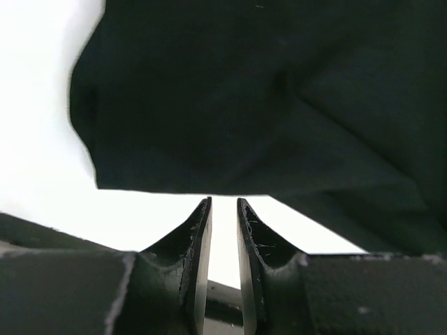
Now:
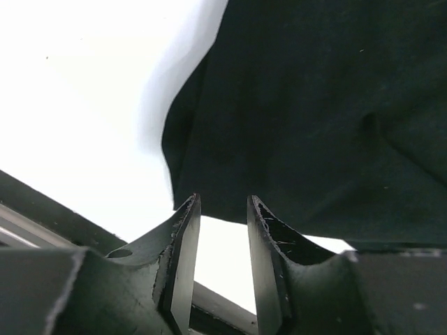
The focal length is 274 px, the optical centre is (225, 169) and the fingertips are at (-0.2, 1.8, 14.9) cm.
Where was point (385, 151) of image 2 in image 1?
[299, 107]
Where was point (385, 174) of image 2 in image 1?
[300, 130]
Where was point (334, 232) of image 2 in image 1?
[258, 189]
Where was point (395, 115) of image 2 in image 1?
[305, 71]
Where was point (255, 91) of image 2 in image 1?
[157, 57]
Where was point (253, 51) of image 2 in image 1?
[147, 16]
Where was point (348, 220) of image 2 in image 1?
[268, 176]
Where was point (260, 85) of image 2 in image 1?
[162, 51]
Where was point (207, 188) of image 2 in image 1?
[127, 161]
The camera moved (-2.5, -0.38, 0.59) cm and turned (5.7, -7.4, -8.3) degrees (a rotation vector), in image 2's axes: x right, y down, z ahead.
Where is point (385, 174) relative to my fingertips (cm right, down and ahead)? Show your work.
In image 1: (300, 130)
Lens distortion: small
Corrected for the turn = (300, 130) rotated by (-5.7, 7.4, 8.3) degrees = (342, 171)
Parallax in x = 342 - 385 = -43 px
Pixels from centre = 342 - 225 = 117 px
Depth = (focal length * move right - pixels from centre * move ahead) / parallax = (274 * (-2.5) - 117 * 0.59) / (-43) = (-685 - 69.03) / (-43) = -754.03 / (-43) = 17.5 cm
Right of the camera = (x - centre x) * depth / focal length = (385 - 225) * 17.5 / 274 = 10.2 cm
Down from the camera = (y - centre y) * depth / focal length = (174 - 169) * 17.5 / 274 = 0.3 cm
From the fingertips = (right, down, depth) - fingertips = (10.2, 0.3, 17.5) - (-0.2, 1.8, 14.9) = (10.4, -1.5, 2.6) cm
Between the fingers? no
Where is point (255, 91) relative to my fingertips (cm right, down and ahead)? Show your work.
In image 1: (157, 57)
Lens distortion: small
Corrected for the turn = (157, 57) rotated by (-5.7, 7.4, 8.3) degrees = (209, 84)
Parallax in x = 209 - 255 = -46 px
Pixels from centre = 209 - 225 = -16 px
Depth = (focal length * move right - pixels from centre * move ahead) / parallax = (274 * (-2.5) - (-16) * 0.59) / (-46) = (-685 - (-9.44)) / (-46) = -675.56 / (-46) = 14.7 cm
Right of the camera = (x - centre x) * depth / focal length = (255 - 225) * 14.7 / 274 = 1.6 cm
Down from the camera = (y - centre y) * depth / focal length = (91 - 169) * 14.7 / 274 = -4.2 cm
From the fingertips = (right, down, depth) - fingertips = (1.6, -4.2, 14.7) - (-0.2, 1.8, 14.9) = (1.8, -6.0, -0.2) cm
Between the fingers? no
